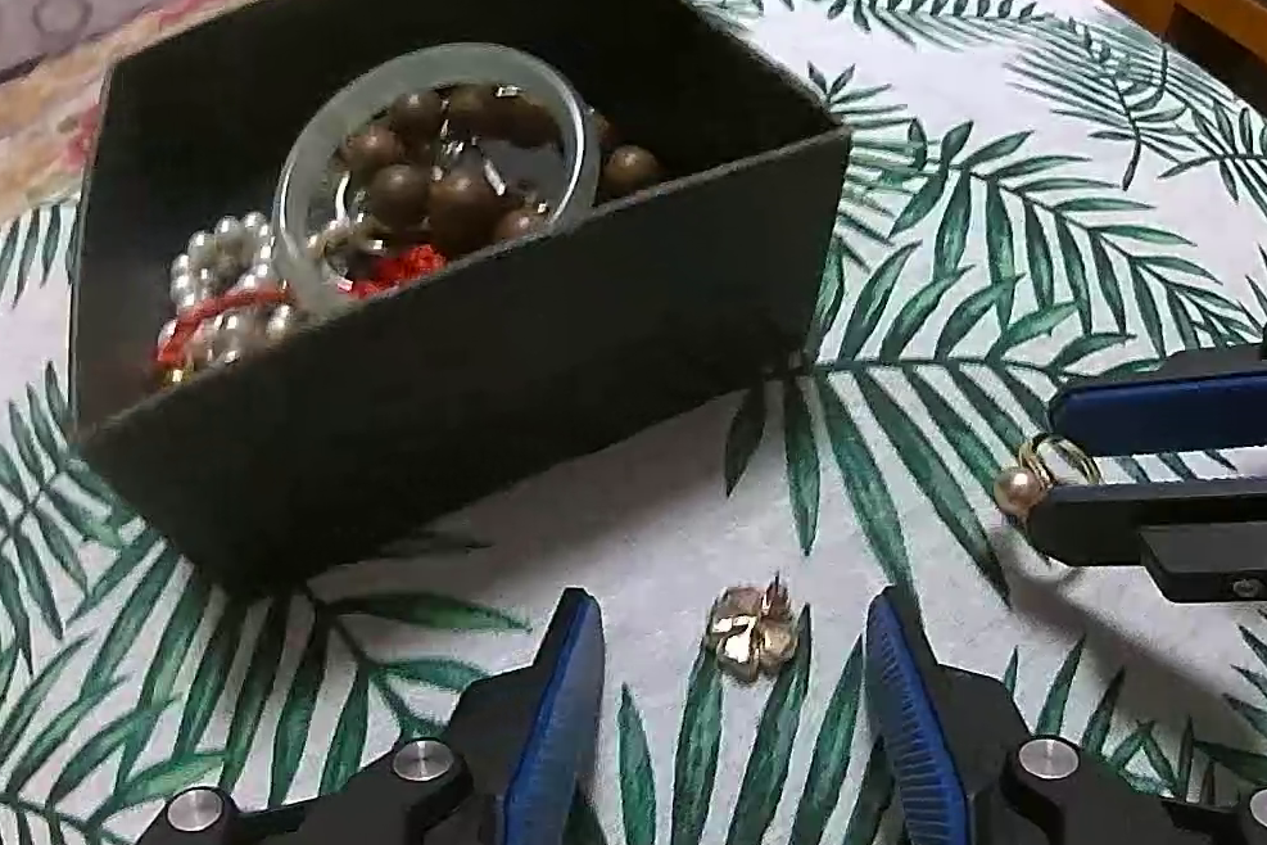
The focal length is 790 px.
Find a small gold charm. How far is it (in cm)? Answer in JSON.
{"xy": [755, 632], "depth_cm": 12.8}
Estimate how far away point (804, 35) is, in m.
0.26
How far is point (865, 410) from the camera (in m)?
0.16
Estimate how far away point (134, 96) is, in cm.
13.9
